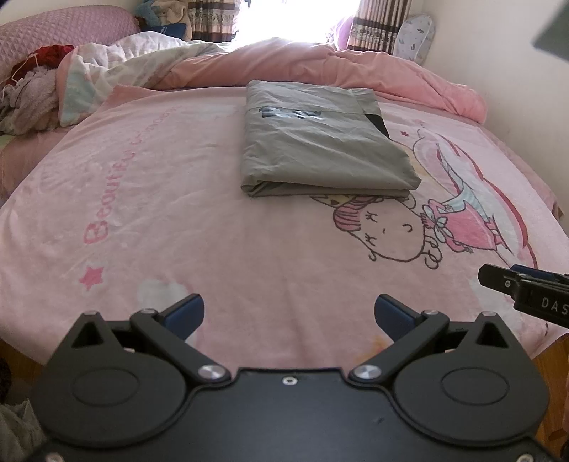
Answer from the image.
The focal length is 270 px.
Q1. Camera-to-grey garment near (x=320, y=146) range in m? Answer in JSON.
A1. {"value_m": 0.391}

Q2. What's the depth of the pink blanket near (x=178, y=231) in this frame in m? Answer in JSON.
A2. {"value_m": 0.297}

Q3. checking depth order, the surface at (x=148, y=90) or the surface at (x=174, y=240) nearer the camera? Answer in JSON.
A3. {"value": "surface at (x=174, y=240)"}

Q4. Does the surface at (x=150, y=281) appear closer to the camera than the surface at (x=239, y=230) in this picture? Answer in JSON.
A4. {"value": true}

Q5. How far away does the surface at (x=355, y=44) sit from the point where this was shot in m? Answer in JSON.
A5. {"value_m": 2.108}

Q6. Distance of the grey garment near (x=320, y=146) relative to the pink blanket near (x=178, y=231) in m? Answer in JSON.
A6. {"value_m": 0.241}

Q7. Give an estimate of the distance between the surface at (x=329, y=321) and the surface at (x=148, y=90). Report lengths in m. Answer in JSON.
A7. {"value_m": 0.822}

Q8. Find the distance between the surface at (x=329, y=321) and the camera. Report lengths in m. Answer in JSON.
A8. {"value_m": 0.250}

